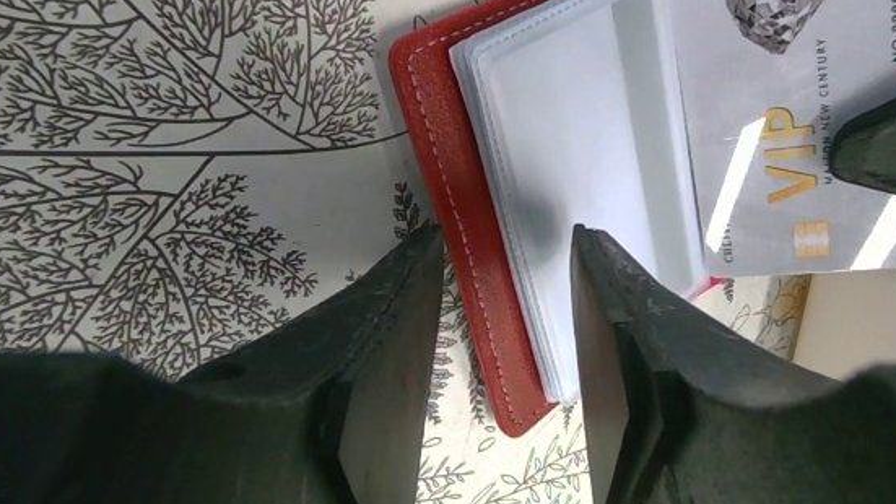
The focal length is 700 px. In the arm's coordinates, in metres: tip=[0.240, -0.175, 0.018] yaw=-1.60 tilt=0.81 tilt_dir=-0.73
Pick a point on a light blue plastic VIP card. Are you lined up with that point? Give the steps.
Light blue plastic VIP card: at (799, 126)
Going straight down, the gripper lands at: (503, 242)
Error right in the image ≈ 0.073 m
Error up in the image ≈ 0.019 m
Image right, in the arm's axes = (cos(yaw), sin(yaw)) = (cos(-1.60), sin(-1.60)) = (-0.029, -1.000)
Image up, in the arm's axes = (-sin(yaw), cos(yaw)) = (1.000, -0.029)
Move = error right × image right + error up × image up = 0.073 × (-0.029, -1.000) + 0.019 × (1.000, -0.029) = (0.017, -0.074) m
Goal = tip + move = (0.240, -0.175) + (0.017, -0.074) = (0.257, -0.249) m
Length of the move = √(0.017² + (-0.074)²) = 0.076 m
Lined up (within 0.02 m)? 0.076 ≥ 0.02, so no
